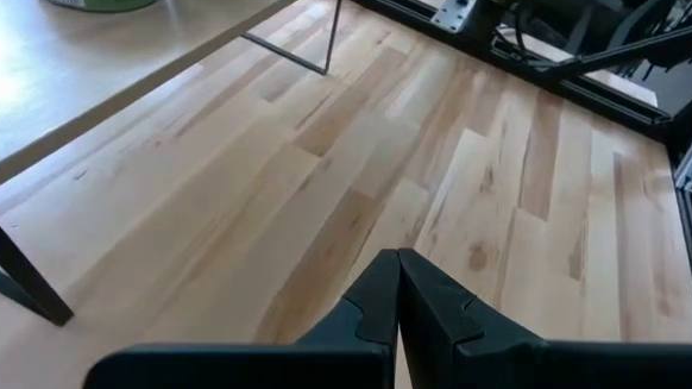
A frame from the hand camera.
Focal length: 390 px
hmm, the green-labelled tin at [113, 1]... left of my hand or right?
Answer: I'm going with left.
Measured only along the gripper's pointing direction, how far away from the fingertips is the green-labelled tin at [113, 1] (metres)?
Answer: Roughly 0.196 metres.
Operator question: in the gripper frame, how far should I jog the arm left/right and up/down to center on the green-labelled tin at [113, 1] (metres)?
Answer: Move 0.184 metres to the left and 0.095 metres up.
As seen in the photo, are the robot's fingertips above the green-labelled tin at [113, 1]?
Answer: No.
